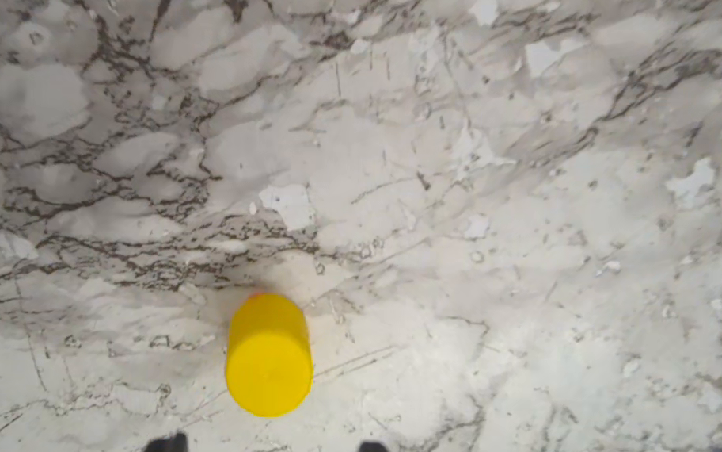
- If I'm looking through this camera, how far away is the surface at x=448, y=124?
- 17.4 centimetres or so.
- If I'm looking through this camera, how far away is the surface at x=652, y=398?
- 20.6 centimetres or so.
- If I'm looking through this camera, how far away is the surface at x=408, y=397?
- 19.2 centimetres or so.
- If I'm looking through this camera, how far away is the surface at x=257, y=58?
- 15.9 centimetres or so.
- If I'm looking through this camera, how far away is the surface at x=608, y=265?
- 19.3 centimetres or so.
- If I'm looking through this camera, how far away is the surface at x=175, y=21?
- 15.2 centimetres or so.
